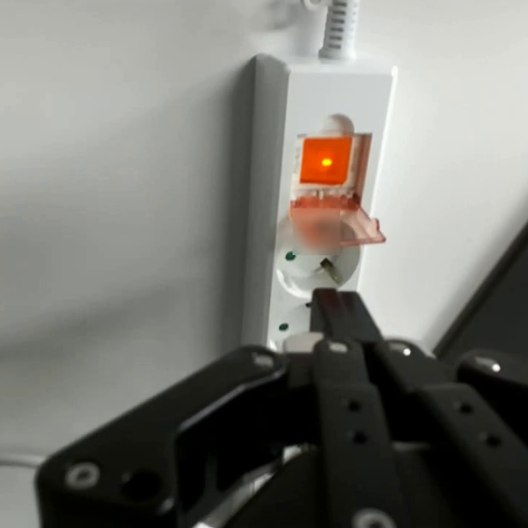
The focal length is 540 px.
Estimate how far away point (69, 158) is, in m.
0.239
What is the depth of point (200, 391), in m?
0.108
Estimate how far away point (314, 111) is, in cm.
22.2
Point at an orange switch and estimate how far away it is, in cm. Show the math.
Pixel: (325, 156)
Edge pixels: (324, 184), (327, 137)
Apparent span = sqrt((327 - 324)**2 + (184 - 137)**2) = 47 px
Physical span ~ 2.1 cm
Depth = focal length * physical span / apparent span = 540 * 2.1 / 47 = 24.1 cm
